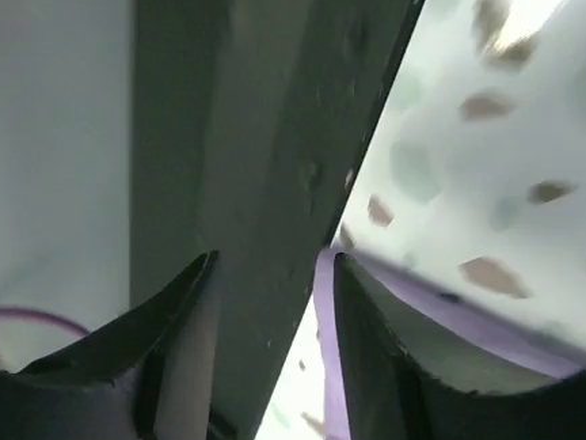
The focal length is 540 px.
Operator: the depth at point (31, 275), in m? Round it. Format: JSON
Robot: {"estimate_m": 0.47}
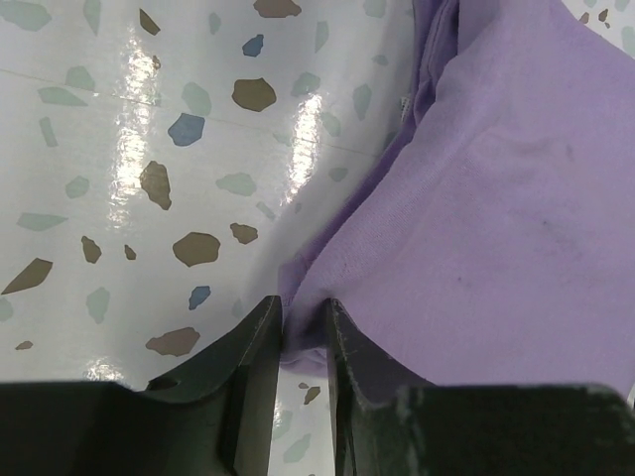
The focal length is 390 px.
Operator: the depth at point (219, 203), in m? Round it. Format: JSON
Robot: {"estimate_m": 0.17}
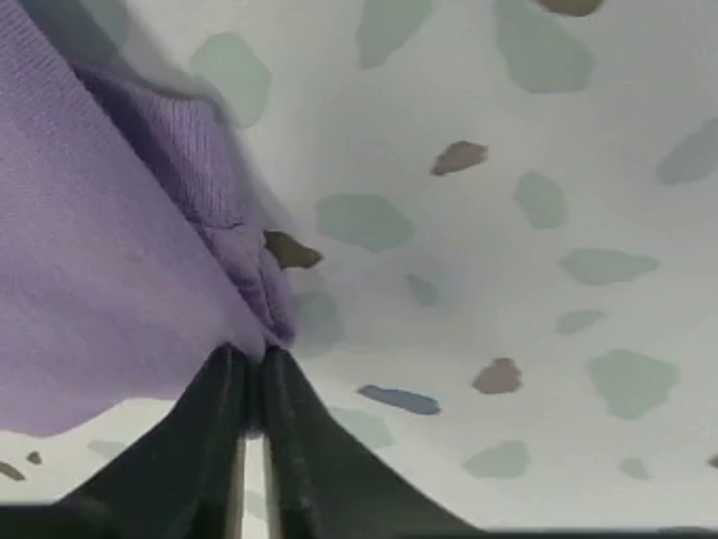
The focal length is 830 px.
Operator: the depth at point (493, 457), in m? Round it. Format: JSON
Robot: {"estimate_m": 0.18}
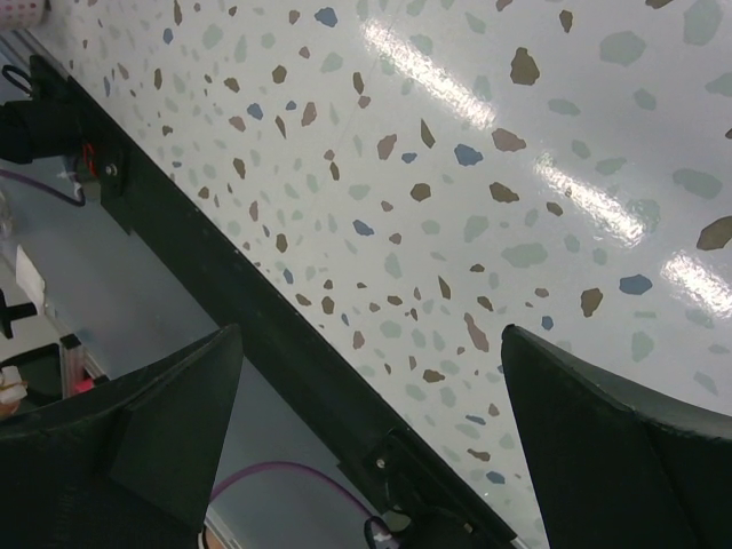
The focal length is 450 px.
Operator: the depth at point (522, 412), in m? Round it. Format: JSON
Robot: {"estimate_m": 0.13}
